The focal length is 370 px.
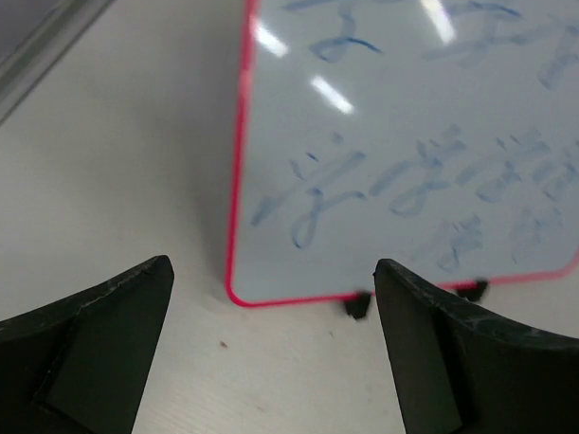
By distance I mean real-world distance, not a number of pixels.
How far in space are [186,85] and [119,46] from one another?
69 mm

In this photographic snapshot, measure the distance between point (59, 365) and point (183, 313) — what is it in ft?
0.853

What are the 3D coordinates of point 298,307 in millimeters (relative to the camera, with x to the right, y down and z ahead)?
(9, 89, 362)

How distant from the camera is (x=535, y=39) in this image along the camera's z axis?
0.982 feet

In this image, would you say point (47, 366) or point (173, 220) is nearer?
point (47, 366)

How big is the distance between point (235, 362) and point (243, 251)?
11.2 cm

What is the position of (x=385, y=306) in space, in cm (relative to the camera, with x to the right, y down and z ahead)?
(3.5, 3.2, 13.4)

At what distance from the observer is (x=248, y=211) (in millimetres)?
281

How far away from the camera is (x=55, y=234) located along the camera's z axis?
0.305m

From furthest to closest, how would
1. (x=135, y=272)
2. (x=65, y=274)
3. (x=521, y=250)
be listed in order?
(x=521, y=250) > (x=65, y=274) > (x=135, y=272)

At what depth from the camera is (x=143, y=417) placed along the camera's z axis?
0.302 m

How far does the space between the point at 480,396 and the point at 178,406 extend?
30.5 cm

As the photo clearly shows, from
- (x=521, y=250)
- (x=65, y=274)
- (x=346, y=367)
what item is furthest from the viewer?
(x=521, y=250)

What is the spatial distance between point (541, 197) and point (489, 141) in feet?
0.366

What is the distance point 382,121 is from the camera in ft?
0.941

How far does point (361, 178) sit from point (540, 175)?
0.671 ft

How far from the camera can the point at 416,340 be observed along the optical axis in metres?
0.102

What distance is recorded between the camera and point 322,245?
0.318 m

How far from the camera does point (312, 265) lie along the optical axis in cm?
32.4

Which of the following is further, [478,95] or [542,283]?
[542,283]

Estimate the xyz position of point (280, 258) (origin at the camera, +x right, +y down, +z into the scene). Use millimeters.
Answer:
(-8, 34, 310)

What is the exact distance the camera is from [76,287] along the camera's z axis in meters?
0.303

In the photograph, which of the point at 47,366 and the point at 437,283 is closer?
the point at 47,366
